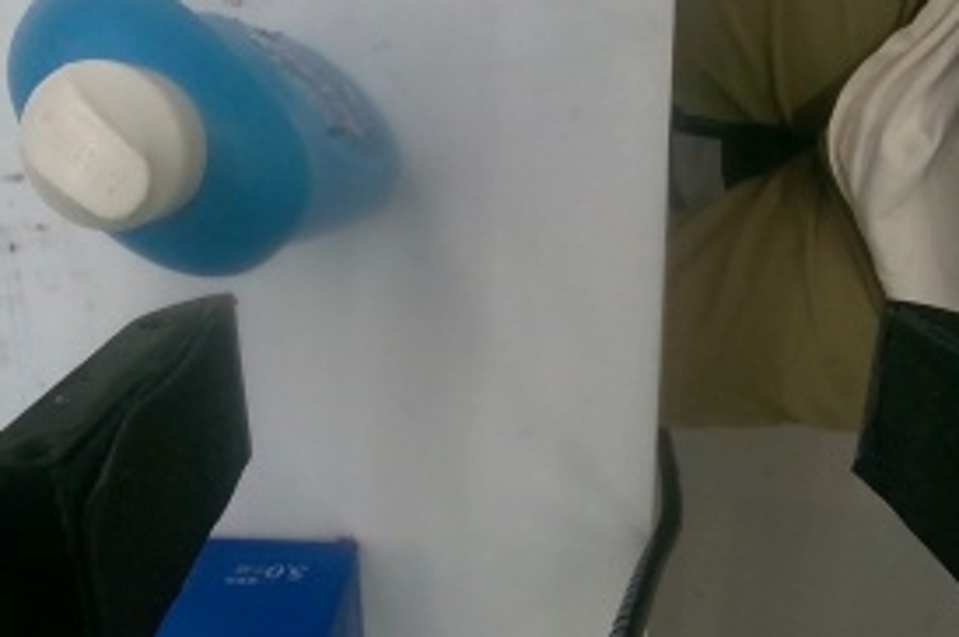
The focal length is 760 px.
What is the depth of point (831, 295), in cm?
44.5
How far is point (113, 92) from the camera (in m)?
0.141
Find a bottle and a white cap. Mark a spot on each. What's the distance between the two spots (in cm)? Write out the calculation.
Bottle: pixel (211, 148), depth ≈ 15.5 cm
White cap: pixel (113, 127), depth ≈ 13.8 cm
Offset in the image plane ≈ 1.2 cm
Depth offset = 15.5 − 13.8 = 1.7 cm
Total distance = √(offset in the image plane² + depth offset²) = √(1.2² + 1.7²) = 2.1 cm
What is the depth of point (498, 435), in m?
0.356
